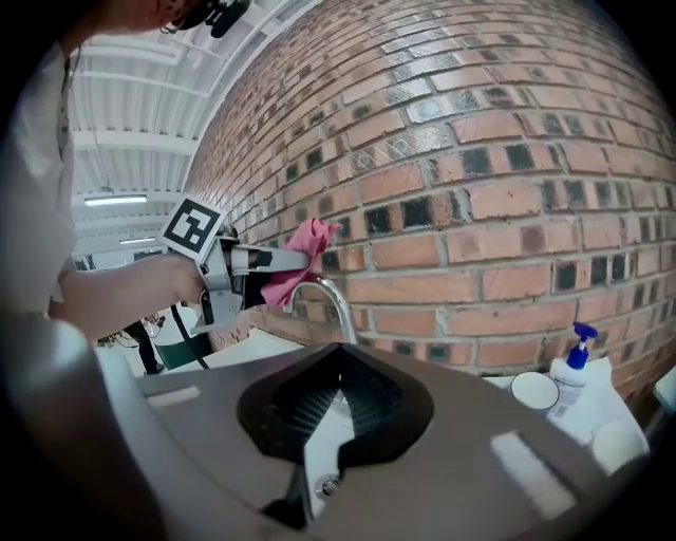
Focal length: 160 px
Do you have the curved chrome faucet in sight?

yep

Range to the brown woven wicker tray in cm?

This image doesn't seem to have a brown woven wicker tray in it.

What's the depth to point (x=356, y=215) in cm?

Somewhere near 29.1 cm.

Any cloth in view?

yep

